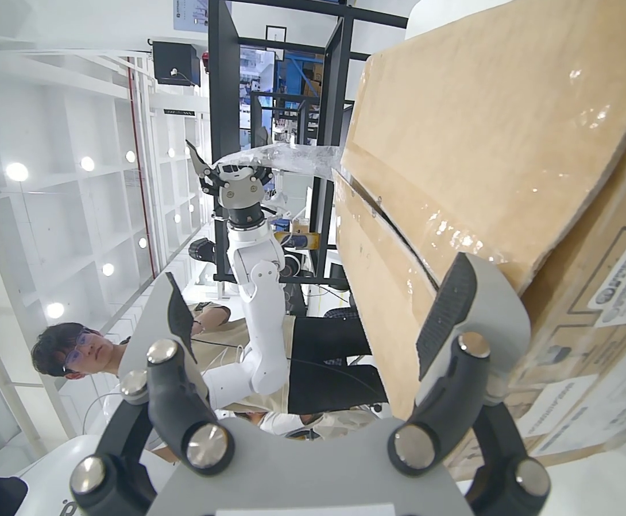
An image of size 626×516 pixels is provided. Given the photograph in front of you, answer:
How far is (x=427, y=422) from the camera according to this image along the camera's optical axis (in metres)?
0.059

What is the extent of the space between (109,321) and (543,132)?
5884mm

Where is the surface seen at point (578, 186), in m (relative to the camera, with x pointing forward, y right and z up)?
(0.063, 0.067, 0.018)

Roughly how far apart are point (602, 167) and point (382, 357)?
0.186 m

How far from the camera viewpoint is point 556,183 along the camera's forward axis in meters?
0.069

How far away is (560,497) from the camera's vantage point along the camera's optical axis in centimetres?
22.3

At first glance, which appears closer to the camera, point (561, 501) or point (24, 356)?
point (561, 501)

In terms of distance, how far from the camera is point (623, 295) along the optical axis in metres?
0.089

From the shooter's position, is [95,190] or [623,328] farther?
[95,190]

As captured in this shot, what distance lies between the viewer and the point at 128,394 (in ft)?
0.235

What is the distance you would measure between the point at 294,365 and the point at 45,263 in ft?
14.090

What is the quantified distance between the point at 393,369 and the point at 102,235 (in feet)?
18.232

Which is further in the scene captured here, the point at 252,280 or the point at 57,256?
the point at 57,256

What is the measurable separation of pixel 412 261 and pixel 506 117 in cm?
8.0

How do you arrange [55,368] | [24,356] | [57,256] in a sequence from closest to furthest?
[55,368]
[24,356]
[57,256]

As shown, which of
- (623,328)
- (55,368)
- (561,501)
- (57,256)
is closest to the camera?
(623,328)

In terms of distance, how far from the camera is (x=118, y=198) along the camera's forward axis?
4.808m

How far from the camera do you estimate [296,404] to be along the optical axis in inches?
35.38

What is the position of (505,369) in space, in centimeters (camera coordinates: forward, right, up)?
(6.9, 4.9, -2.9)

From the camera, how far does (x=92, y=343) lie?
3.021 ft

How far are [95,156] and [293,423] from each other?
5.005 meters

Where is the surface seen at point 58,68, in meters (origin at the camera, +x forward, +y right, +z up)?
(3.334, -3.343, 2.468)

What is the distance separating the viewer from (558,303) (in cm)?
8.7
